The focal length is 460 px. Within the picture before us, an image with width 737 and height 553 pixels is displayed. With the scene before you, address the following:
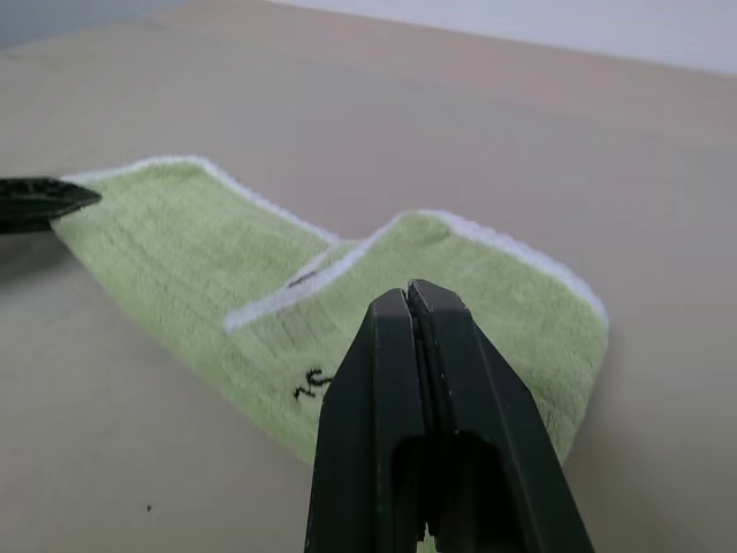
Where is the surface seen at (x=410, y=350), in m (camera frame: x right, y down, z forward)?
(0.007, 0.011, 0.069)

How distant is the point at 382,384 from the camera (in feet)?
0.207

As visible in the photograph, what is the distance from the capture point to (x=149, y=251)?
24.0cm

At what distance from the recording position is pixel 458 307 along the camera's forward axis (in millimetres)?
77

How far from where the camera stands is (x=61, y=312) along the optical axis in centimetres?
23.2

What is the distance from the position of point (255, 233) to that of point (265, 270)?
36mm

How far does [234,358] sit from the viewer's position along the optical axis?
0.179 meters

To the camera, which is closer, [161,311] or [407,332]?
[407,332]

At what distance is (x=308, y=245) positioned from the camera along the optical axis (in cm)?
23.3

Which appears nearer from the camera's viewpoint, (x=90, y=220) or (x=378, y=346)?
(x=378, y=346)

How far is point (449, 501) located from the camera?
2.43 inches

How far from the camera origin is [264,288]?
0.682 feet

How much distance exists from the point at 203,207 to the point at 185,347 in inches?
4.00

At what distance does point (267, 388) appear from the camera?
16.4 centimetres

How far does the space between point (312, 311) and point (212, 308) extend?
2.21 inches

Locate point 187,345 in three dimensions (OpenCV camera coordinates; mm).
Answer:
(-76, 30, 196)

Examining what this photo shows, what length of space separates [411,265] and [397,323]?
0.111 m

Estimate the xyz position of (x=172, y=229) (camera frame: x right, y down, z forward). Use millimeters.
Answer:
(-106, -26, 252)

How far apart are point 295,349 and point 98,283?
0.142 m
